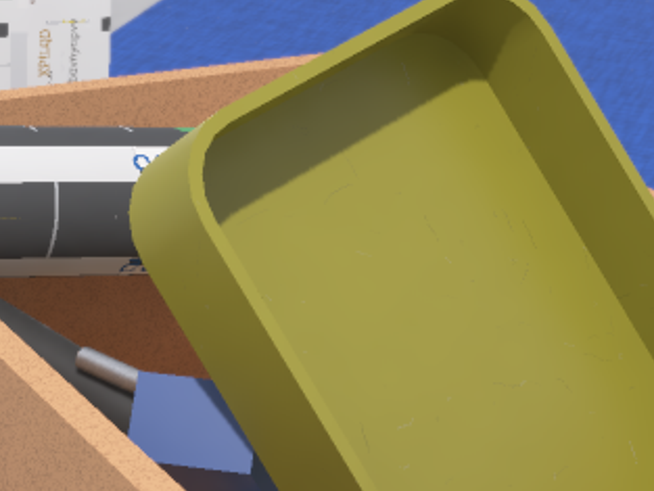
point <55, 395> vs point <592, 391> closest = point <55, 395>
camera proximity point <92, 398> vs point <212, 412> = point <212, 412>
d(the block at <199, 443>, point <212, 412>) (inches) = 0.4
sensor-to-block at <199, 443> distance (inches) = 27.5
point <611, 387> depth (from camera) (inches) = 30.2
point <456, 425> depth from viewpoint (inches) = 28.8
